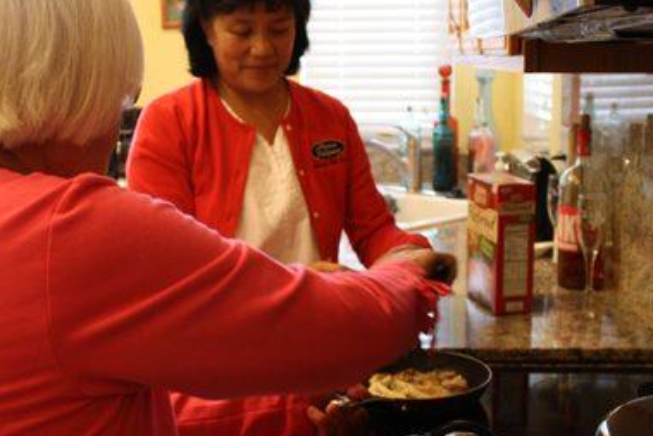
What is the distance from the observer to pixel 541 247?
2.30 metres

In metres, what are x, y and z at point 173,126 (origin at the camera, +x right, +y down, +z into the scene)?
(-0.29, -0.17, 1.73)

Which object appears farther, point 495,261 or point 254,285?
point 495,261

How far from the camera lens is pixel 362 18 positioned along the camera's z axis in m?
3.99

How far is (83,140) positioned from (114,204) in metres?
0.13

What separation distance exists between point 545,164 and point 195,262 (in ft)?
5.67

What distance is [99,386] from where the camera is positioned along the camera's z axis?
2.53ft

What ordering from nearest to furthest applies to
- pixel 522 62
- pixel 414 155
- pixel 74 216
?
pixel 74 216, pixel 522 62, pixel 414 155

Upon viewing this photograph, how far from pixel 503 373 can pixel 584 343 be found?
0.17 metres

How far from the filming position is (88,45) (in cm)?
81

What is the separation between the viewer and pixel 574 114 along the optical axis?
7.39 ft

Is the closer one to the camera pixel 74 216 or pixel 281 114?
pixel 74 216

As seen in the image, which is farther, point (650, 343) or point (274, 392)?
point (650, 343)

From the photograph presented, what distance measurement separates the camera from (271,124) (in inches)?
71.2

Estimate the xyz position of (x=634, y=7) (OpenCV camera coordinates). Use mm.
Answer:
(229, -156, 691)

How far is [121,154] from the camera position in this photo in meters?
3.77

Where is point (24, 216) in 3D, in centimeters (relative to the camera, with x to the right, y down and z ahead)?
(-24, 0, 74)

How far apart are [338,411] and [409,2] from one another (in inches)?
120

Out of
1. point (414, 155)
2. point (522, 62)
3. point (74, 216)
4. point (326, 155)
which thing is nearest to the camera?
point (74, 216)

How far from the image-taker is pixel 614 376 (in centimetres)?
155

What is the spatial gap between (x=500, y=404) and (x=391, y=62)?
9.16 ft

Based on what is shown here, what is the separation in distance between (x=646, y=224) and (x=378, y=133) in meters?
2.32

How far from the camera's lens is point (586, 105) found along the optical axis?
84.8 inches
